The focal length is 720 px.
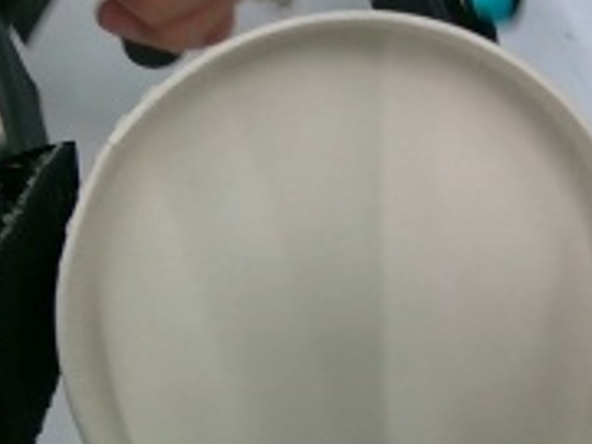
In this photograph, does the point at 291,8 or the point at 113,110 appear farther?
the point at 291,8

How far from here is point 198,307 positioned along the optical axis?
80 mm

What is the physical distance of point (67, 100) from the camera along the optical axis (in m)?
0.37

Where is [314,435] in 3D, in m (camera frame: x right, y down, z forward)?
(0.002, 0.025, 0.082)

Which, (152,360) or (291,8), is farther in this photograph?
(291,8)

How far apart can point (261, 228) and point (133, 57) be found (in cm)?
17.6

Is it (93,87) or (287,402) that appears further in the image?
(93,87)

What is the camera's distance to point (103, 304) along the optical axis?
0.08 meters

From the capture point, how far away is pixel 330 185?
3.03 inches

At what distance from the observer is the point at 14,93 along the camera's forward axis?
5.22 inches

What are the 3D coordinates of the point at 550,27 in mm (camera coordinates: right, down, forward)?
(131, -100, 379)

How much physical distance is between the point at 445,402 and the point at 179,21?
0.16 meters

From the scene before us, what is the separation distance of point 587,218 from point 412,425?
30 millimetres

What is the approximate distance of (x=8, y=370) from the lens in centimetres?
7.9

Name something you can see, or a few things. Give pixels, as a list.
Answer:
- cup [363, 314]

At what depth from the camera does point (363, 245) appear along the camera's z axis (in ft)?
0.26

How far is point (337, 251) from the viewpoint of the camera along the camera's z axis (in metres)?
0.08
